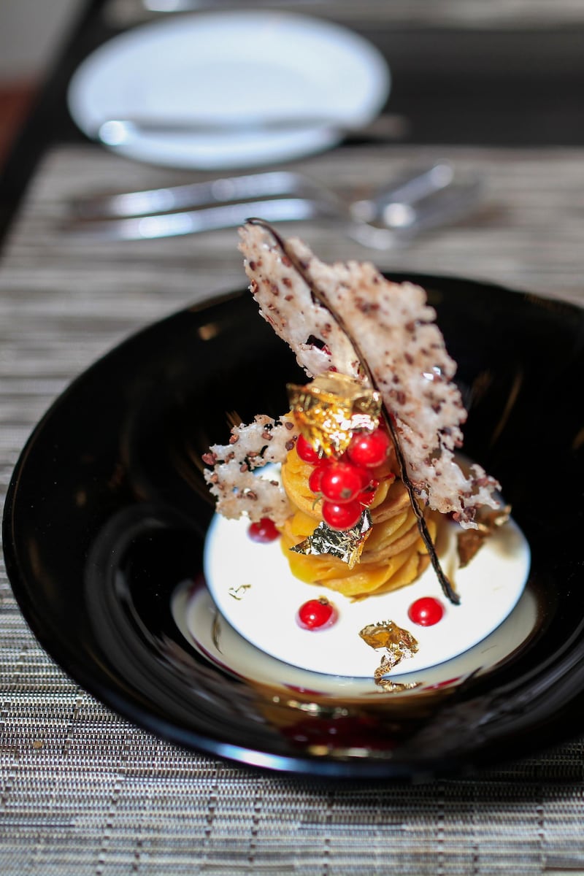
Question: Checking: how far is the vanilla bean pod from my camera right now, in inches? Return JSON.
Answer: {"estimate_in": 15.1}

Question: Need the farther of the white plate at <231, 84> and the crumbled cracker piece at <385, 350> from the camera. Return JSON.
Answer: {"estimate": "white plate"}

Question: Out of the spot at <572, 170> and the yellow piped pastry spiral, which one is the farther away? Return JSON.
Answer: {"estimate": "spot at <572, 170>"}

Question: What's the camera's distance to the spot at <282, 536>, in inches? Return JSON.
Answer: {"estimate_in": 16.8}

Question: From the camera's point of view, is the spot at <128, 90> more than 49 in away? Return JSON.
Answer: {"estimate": false}

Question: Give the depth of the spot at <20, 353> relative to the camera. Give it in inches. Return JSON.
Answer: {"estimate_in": 20.9}

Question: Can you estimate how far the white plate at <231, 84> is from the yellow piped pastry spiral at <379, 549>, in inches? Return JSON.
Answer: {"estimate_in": 13.3}

